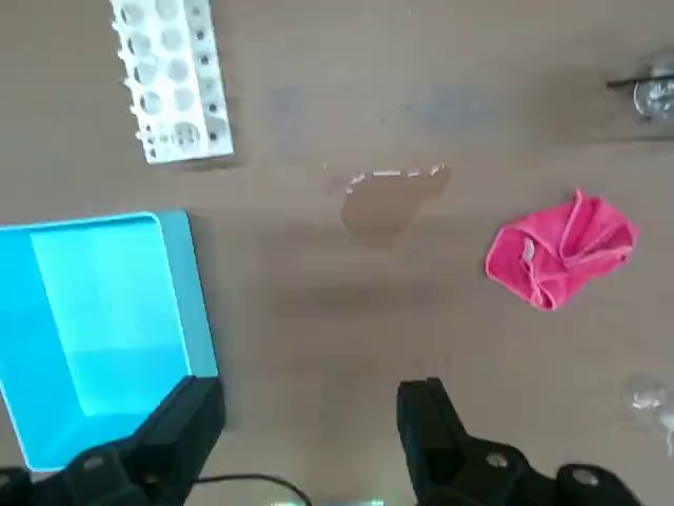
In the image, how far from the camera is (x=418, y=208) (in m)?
0.535

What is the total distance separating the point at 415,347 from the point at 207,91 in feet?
1.438

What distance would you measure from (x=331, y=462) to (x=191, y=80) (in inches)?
22.26

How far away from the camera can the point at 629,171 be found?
51.9cm

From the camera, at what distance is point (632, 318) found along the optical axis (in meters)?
0.569

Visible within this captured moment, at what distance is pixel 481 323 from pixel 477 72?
12.98 inches

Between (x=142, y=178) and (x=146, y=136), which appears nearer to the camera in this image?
(x=146, y=136)

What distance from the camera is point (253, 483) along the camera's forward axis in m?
0.648

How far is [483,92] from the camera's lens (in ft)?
1.635

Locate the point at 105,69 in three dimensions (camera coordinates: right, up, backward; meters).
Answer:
(-0.289, 0.232, -0.498)

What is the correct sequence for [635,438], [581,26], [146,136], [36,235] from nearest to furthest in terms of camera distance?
[146,136] → [581,26] → [36,235] → [635,438]

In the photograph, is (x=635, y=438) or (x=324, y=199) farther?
(x=635, y=438)

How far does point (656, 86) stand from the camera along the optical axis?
49.1 cm

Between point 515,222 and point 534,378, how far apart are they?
238mm

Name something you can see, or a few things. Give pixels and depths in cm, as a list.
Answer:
- crumpled rag [558, 248]: 52.9 cm
- table [316, 306]: 57.1 cm
- storage box [95, 316]: 58.1 cm
- spilled liquid [391, 199]: 53.3 cm

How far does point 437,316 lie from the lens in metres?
0.572

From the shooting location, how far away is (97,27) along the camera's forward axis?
487mm

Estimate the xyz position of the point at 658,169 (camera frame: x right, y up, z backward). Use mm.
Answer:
(409, 113, -518)
